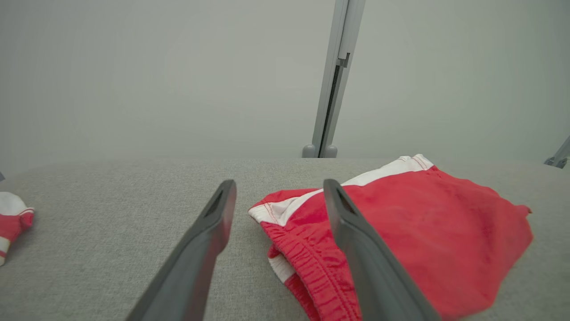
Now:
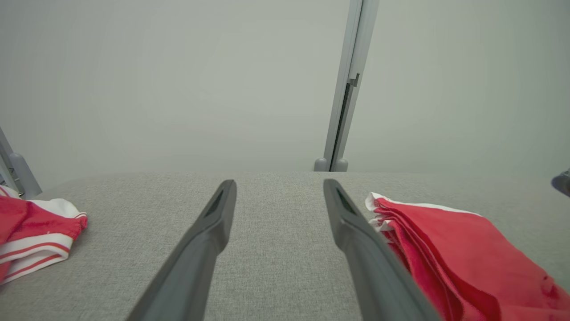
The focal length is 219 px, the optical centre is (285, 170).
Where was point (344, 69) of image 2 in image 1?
[333, 49]
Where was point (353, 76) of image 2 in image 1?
[343, 56]
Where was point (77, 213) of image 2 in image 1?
[23, 209]
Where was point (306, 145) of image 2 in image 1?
[293, 131]
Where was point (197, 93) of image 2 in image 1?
[173, 74]
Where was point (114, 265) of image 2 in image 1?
[58, 271]
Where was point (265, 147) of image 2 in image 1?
[250, 133]
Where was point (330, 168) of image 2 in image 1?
[319, 154]
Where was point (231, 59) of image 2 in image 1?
[210, 35]
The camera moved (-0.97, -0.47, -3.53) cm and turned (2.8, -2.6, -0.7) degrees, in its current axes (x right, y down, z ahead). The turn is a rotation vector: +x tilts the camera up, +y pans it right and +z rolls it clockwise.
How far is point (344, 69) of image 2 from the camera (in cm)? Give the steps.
Same point in image 1: (333, 49)
Lens distortion: small
Without the rotation = (333, 49) rotated by (-2.8, 2.6, 0.7) degrees = (344, 62)
Shift in y = 62 - 69 = -7 px, too small to triangulate
Depth ≈ 59.9 cm
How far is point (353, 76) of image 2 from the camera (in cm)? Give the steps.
Same point in image 1: (343, 56)
Lens distortion: small
Without the rotation = (343, 56) rotated by (-2.8, 2.6, 0.7) degrees = (354, 69)
Shift in y = 69 - 76 = -7 px, too small to triangulate
Depth ≈ 61.1 cm
